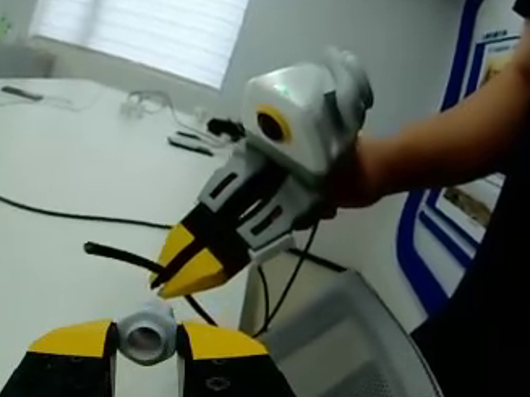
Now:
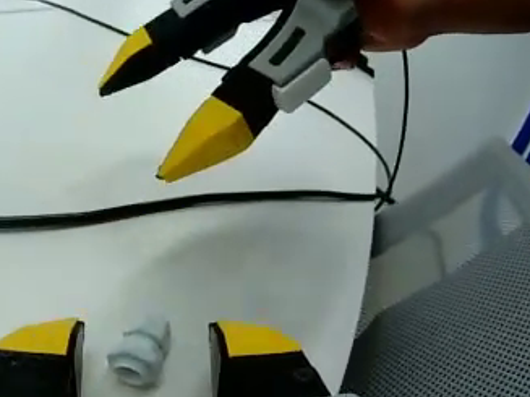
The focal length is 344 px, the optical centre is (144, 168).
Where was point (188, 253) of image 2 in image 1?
out of view
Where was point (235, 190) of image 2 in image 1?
hidden
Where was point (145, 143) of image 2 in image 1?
[3, 342]
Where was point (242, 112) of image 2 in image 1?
moved
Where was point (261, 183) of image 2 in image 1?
hidden
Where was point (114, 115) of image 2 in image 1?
out of view
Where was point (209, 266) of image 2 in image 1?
out of view
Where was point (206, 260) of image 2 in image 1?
out of view
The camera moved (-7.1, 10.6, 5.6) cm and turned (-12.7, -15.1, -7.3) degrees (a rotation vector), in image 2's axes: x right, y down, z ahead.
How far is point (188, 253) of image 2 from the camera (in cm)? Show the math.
Match in image 1: out of view, so can't triangulate
Estimated depth ≈ 20.0 cm
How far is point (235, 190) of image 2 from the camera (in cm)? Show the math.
Match in image 1: hidden, so can't triangulate
Estimated depth ≈ 26.6 cm
